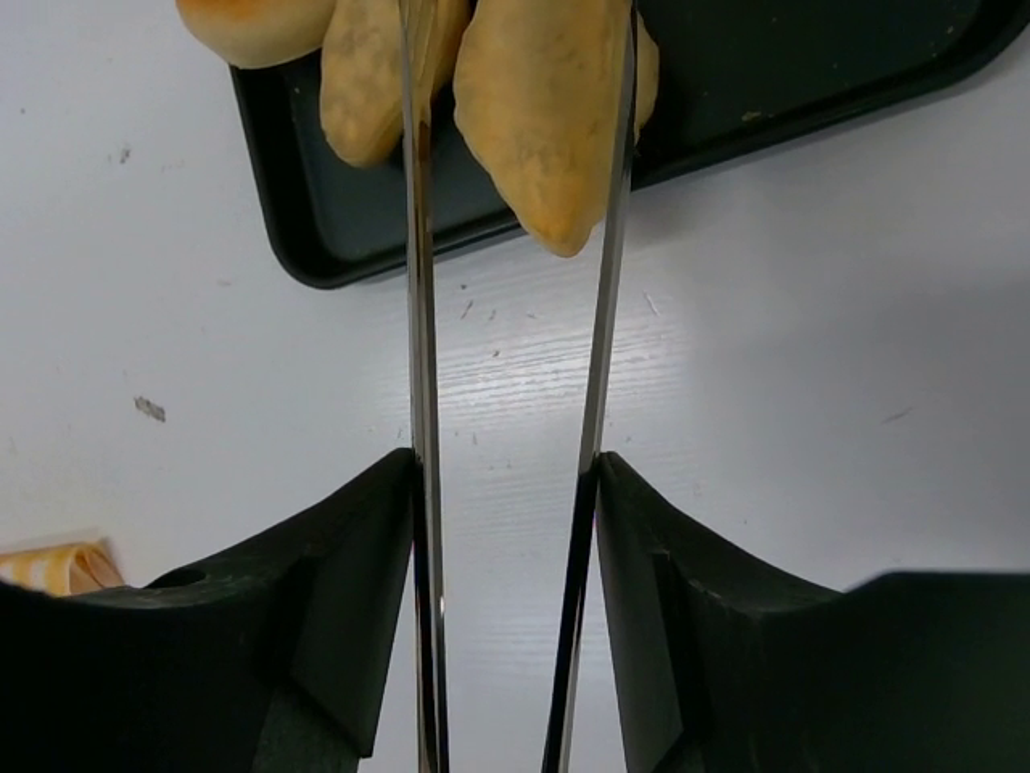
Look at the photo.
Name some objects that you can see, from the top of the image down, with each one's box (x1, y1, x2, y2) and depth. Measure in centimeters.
- black tray: [233, 0, 1030, 288], 25.5 cm
- orange striped cloth: [0, 543, 126, 596], 45.0 cm

